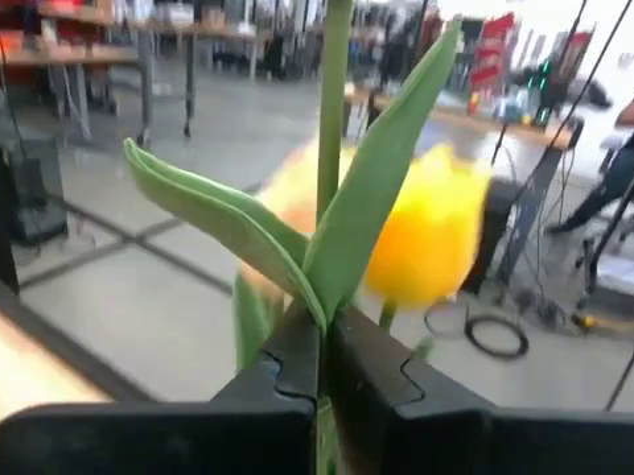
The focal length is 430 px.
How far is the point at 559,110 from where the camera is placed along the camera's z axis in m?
2.370

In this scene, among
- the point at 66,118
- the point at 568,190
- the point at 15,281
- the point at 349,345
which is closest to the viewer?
the point at 349,345

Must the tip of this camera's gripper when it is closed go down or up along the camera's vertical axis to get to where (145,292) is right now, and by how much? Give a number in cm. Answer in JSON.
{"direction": "down", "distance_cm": 23.0}

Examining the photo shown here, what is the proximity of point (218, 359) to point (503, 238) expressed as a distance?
1749 millimetres

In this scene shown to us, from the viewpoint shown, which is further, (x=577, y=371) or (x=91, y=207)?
(x=91, y=207)

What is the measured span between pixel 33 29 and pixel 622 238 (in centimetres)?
447.8

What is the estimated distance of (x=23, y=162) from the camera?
185.9cm

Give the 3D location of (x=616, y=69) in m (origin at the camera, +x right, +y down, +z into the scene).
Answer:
(2.442, -1.380, 3.654)

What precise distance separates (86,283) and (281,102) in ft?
13.554

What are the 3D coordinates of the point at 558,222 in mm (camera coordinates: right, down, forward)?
(1714, -107, 3157)

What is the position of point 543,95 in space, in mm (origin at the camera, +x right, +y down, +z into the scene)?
(1224, -771, 2395)

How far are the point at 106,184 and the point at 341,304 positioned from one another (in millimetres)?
3086

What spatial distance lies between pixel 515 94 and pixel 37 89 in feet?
14.191

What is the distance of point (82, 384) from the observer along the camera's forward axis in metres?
0.408

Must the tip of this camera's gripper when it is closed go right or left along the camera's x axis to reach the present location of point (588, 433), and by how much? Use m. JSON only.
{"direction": "right", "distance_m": 0.020}

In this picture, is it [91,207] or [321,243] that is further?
[91,207]

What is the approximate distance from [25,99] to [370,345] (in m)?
5.300

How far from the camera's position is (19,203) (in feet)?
6.270

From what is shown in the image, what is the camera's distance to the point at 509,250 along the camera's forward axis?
96.52 inches

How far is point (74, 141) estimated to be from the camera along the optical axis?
3361 millimetres

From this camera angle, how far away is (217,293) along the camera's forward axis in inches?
76.96

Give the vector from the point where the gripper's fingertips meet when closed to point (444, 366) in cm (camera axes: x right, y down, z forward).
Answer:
(53.0, 52.4, 171.8)

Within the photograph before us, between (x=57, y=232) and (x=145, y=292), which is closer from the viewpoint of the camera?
(x=145, y=292)

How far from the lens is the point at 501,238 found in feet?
8.024

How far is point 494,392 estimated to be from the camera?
1740 millimetres

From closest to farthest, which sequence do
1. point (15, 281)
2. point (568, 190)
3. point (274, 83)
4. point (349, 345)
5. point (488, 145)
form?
point (349, 345) < point (15, 281) < point (488, 145) < point (568, 190) < point (274, 83)

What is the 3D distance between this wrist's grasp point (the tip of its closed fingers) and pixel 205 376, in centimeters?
154.0
